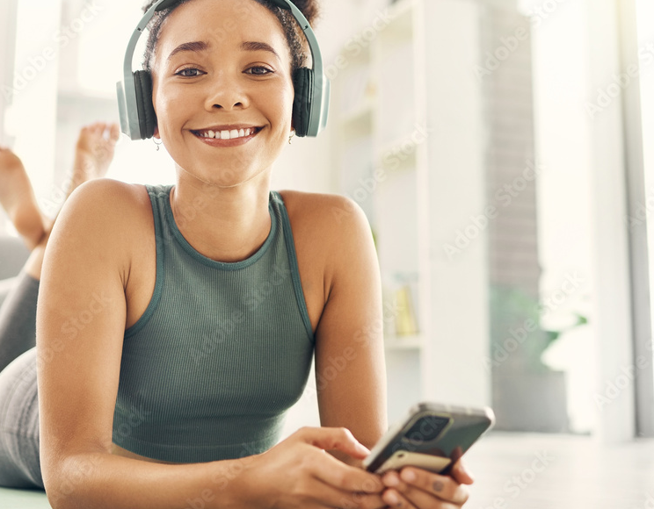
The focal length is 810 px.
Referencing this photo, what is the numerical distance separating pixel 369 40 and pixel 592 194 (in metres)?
1.90

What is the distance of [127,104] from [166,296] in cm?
29

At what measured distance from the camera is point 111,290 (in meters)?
0.97

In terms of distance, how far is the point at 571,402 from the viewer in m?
3.42

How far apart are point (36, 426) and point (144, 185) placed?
47 cm

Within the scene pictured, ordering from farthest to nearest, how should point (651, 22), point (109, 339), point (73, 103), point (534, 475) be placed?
point (73, 103)
point (651, 22)
point (534, 475)
point (109, 339)

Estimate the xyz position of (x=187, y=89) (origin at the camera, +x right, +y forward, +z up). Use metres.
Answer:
(-0.18, 1.03, 0.21)

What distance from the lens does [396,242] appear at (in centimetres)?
433

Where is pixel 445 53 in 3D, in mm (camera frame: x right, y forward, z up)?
(566, 3934, 965)

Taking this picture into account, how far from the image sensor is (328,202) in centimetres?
122

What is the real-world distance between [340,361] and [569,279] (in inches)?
101

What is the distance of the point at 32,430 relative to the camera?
1.35 m

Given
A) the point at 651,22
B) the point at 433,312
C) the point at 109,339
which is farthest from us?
the point at 433,312

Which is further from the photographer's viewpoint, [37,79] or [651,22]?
[37,79]

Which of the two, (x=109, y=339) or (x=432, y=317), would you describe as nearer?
(x=109, y=339)

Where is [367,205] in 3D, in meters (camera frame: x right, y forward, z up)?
(0.24, 4.74, 0.28)

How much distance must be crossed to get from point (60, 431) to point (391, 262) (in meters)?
3.47

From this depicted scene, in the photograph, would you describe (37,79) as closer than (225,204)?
No

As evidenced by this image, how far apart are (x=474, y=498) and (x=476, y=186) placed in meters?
2.60

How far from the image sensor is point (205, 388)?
106cm

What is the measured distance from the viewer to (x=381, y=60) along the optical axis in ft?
14.2

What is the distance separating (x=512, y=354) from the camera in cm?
371

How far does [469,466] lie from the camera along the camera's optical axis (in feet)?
7.21
